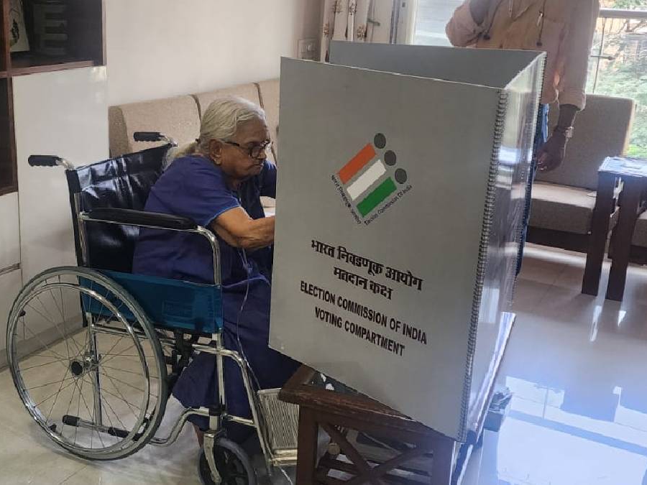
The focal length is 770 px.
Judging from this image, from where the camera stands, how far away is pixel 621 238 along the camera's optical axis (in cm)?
335

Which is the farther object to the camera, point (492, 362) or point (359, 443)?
point (359, 443)

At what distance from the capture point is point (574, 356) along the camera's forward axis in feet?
9.44

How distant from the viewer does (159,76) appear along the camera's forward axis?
340 centimetres

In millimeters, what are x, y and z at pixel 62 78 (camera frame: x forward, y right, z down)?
(2573, -871, -548)

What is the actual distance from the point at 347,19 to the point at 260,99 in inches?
39.7

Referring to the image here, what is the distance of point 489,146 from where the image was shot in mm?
970

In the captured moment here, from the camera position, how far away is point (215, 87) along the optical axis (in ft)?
12.5

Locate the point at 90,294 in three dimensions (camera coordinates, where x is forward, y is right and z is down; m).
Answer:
(1.91, -0.58, 0.13)

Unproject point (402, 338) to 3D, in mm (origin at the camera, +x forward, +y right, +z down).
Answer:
(1130, 117, 141)

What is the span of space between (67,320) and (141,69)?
114 cm

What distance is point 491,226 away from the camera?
1.03 meters

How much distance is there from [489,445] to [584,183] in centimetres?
200

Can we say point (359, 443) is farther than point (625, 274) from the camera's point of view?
No

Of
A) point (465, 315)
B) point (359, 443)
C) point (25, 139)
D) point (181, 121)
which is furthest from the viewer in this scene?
point (181, 121)

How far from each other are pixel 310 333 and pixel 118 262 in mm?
980

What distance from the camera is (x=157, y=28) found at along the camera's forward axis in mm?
3343

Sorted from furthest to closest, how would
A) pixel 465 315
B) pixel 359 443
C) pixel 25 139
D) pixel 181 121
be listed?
pixel 181 121 > pixel 25 139 > pixel 359 443 > pixel 465 315

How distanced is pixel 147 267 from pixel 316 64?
105 centimetres

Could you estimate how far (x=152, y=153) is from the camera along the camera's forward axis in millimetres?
2226

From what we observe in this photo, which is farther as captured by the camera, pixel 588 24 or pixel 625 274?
pixel 625 274

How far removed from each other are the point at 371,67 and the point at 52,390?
1652 millimetres

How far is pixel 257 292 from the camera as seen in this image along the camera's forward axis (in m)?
2.04
